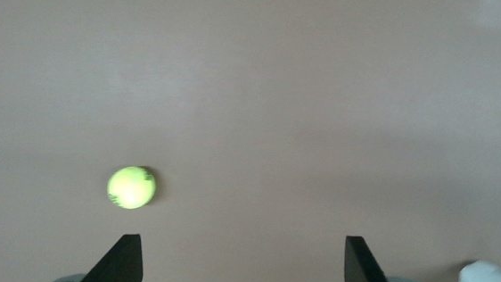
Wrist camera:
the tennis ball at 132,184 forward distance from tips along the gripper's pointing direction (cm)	37.4
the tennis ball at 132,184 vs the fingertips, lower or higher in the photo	higher
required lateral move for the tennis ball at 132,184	left
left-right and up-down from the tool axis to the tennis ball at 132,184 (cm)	left 19.9 and down 6.4
